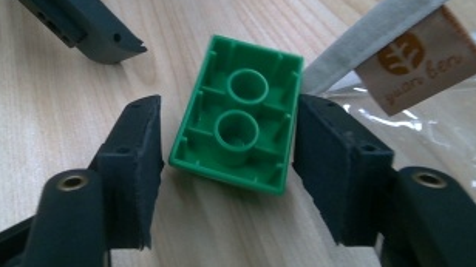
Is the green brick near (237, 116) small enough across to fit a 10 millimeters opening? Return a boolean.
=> false
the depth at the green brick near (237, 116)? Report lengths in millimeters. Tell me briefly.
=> Estimated at 88 millimeters.
